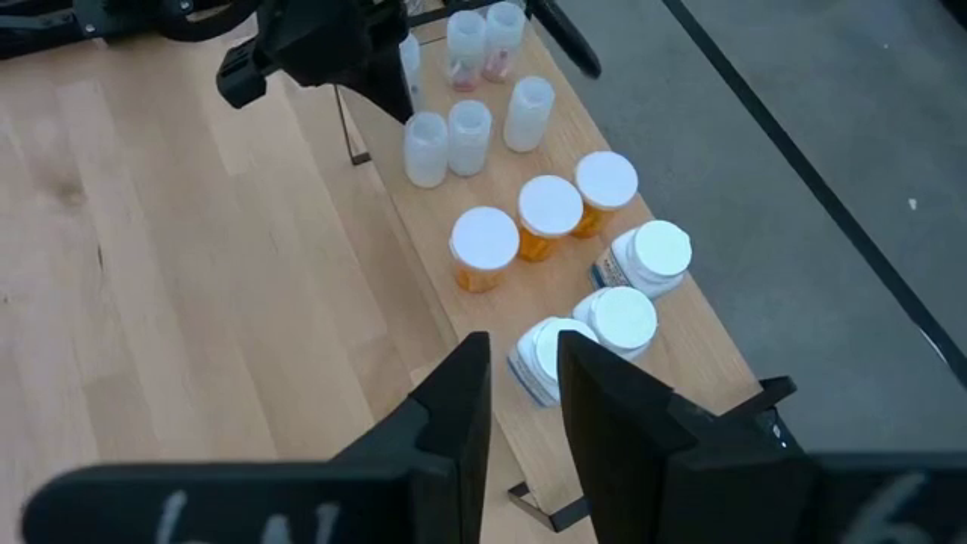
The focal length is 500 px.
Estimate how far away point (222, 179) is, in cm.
54.9
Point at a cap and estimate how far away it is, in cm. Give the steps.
Pixel: (485, 236)
Edge pixels: (451, 238), (519, 238)
Apparent size = 519 - 451 = 68 px
Real size ≈ 4.5 cm
Depth = focal length * real size / apparent size = 500 * 4.5 / 68 = 33.1 cm
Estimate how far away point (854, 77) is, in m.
1.749
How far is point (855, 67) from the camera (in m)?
1.765
